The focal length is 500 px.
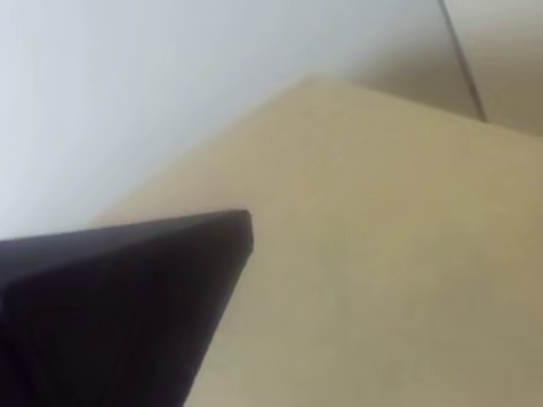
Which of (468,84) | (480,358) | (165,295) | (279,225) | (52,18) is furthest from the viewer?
(468,84)

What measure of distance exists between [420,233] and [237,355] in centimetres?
12.9

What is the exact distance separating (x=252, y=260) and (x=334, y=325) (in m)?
0.099

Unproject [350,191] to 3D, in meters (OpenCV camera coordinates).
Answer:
(0.056, -0.009, 0.349)

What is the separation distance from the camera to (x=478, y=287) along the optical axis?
0.745 feet

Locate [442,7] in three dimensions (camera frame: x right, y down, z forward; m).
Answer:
(0.278, -0.324, 0.742)

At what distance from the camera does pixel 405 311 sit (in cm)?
24.2

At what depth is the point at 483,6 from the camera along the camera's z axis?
0.762 meters

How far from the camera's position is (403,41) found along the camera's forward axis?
740 millimetres

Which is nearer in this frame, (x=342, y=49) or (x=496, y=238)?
(x=496, y=238)

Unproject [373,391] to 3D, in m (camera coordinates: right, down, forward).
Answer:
(0.042, 0.089, 0.216)

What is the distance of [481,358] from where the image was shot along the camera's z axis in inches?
7.76

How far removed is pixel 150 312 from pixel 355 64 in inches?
27.68

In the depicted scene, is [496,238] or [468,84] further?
[468,84]

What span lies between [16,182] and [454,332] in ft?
1.970

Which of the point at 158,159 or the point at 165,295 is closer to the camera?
the point at 165,295

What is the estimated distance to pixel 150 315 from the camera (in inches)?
3.14

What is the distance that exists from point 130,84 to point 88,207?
0.586 feet

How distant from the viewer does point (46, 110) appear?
1.986 ft

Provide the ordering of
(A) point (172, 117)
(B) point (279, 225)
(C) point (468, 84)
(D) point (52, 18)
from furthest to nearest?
(C) point (468, 84) → (A) point (172, 117) → (D) point (52, 18) → (B) point (279, 225)

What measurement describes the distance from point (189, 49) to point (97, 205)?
9.86 inches

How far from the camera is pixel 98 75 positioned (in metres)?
0.614

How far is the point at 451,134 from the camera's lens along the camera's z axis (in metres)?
0.335
